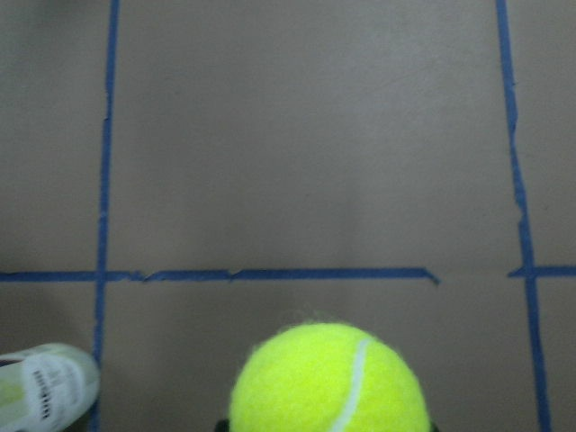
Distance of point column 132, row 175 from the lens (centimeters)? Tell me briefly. I'd say 42.1 centimetres.
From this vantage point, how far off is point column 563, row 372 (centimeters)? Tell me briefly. It's roughly 35.0 centimetres from the lens.
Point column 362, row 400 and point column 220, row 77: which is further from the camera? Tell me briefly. Point column 220, row 77 is more distant.
